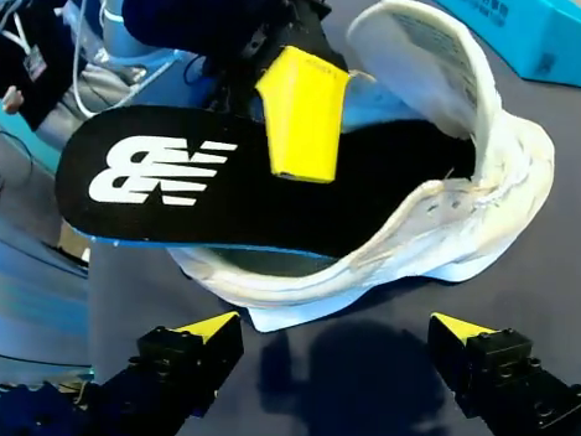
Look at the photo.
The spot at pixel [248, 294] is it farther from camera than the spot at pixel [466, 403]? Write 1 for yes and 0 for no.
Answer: 1
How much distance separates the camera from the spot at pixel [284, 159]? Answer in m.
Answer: approximately 0.078 metres
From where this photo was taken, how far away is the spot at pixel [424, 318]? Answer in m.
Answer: approximately 0.162 metres
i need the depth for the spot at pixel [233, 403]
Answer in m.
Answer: approximately 0.169 metres
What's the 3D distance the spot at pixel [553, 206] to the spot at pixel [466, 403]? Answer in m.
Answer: approximately 0.241 metres
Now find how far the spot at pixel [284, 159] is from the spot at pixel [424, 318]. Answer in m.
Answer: approximately 0.159 metres
